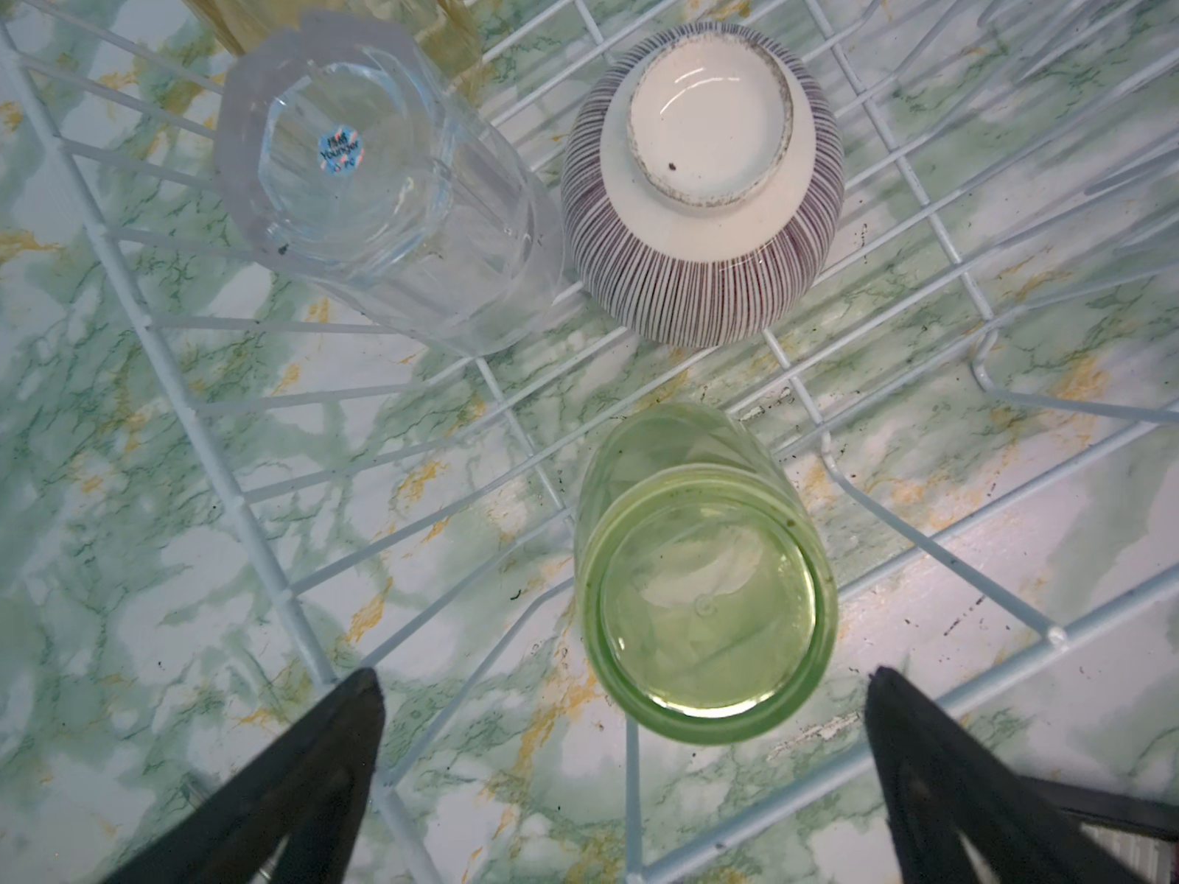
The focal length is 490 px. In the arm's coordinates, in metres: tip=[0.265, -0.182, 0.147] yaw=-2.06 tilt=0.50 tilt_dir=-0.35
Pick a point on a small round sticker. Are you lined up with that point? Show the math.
Small round sticker: pixel (340, 152)
Spot straight below the gripper: (623, 637)
Error right in the picture ≈ -0.075 m
Error up in the picture ≈ 0.115 m
Picture right, in the arm's axes = (cos(yaw), sin(yaw)) = (cos(-2.06), sin(-2.06)) = (-0.470, -0.883)
Picture up, in the arm's axes = (-sin(yaw), cos(yaw)) = (0.883, -0.470)
Move = error right · picture right + error up · picture up = -0.075 · (-0.470, -0.883) + 0.115 · (0.883, -0.470) = (0.137, 0.012) m
Target = tip + move = (0.265, -0.182) + (0.137, 0.012) = (0.402, -0.170) m
Length of the move = √(0.137² + 0.012²) = 0.138 m
Lined up (within 0.02 m)? 0.138 ≥ 0.02, so no
